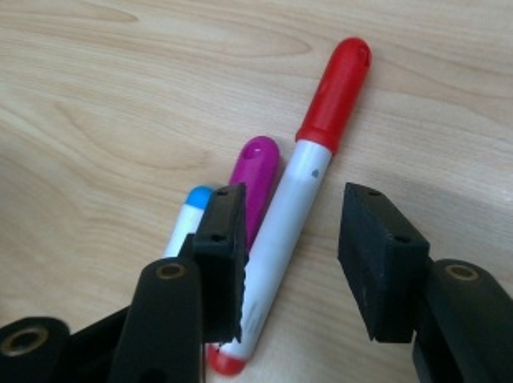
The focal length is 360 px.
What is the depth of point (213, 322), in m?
0.08
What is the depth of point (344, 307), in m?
0.13
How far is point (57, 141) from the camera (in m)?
0.19
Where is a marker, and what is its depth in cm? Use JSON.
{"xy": [331, 108], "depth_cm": 13.5}
